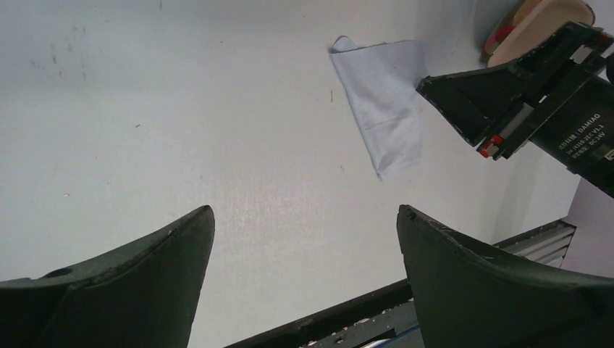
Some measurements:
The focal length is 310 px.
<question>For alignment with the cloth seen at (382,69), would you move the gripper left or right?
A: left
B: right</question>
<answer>B</answer>
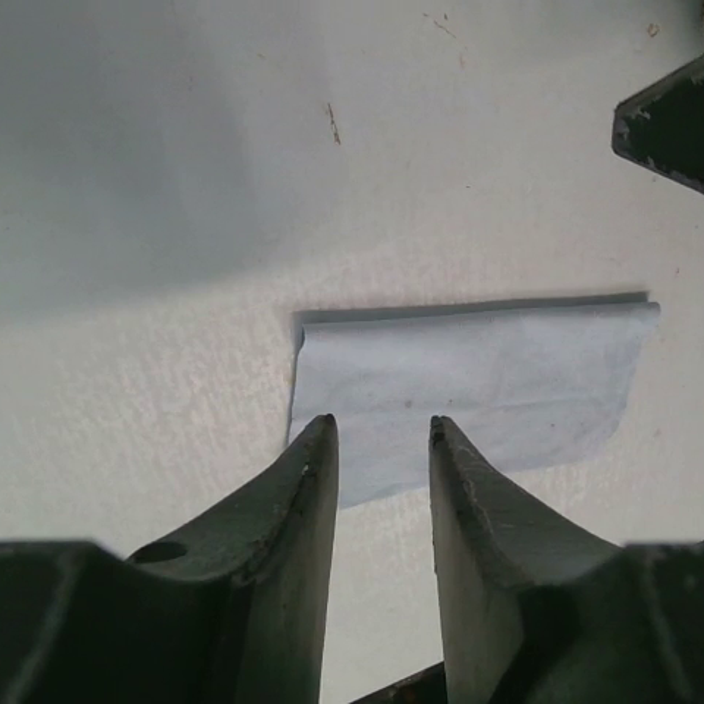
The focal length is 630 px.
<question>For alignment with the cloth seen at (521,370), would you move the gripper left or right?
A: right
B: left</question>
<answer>A</answer>
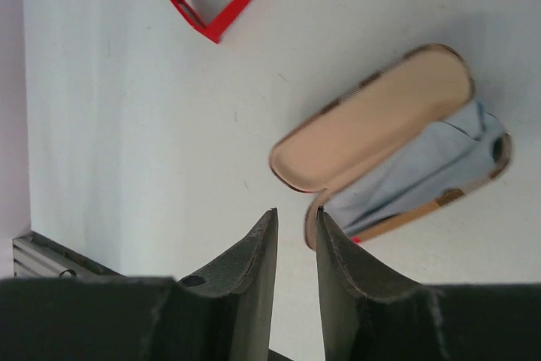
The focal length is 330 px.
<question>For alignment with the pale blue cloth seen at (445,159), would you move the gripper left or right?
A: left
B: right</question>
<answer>B</answer>
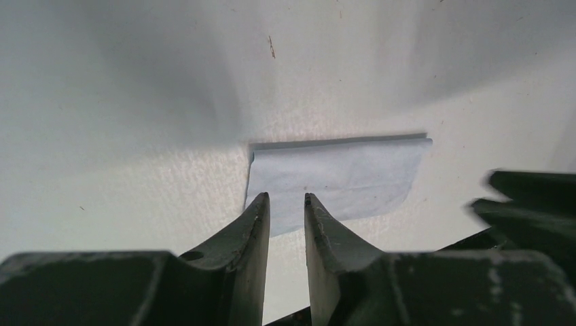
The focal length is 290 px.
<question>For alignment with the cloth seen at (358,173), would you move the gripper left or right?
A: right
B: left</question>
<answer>A</answer>
